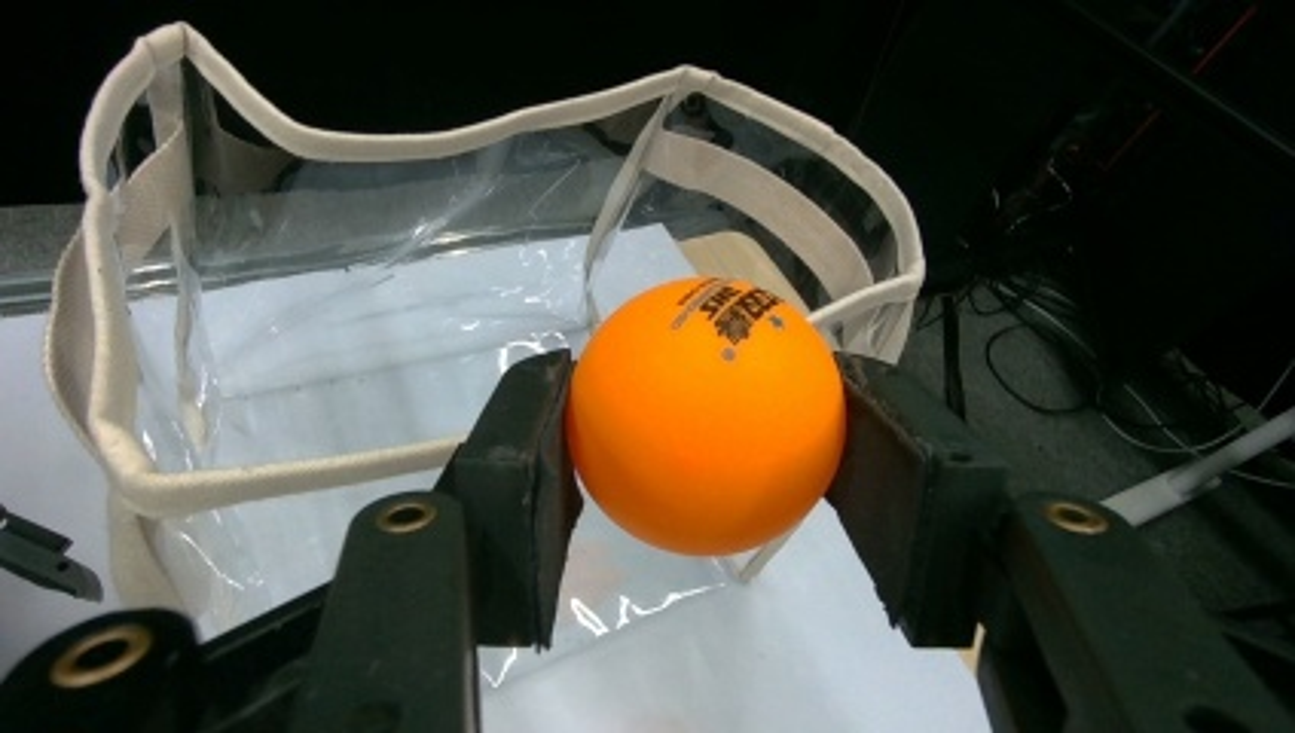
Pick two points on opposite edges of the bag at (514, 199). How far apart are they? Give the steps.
Physical size ≈ 27.2 cm
Opposite edges: (53, 385), (770, 97)
Size in pixels = √((770 - 53)² + (385 - 97)²) = 773 px
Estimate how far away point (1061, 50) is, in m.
1.24
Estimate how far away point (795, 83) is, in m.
1.35
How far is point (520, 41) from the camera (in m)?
1.07
